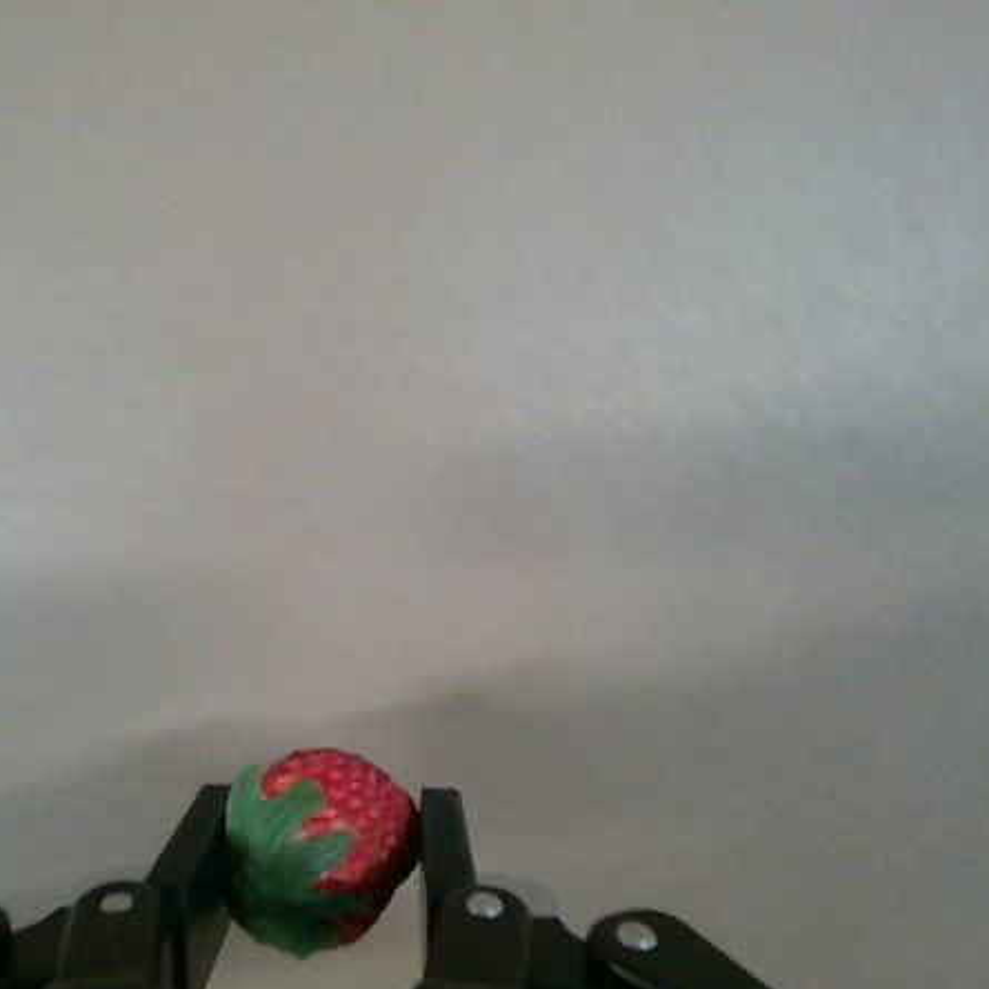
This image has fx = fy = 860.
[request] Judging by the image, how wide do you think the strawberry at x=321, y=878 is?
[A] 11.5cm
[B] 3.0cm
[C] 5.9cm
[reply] B
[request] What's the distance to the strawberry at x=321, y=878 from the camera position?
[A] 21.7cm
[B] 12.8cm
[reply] B
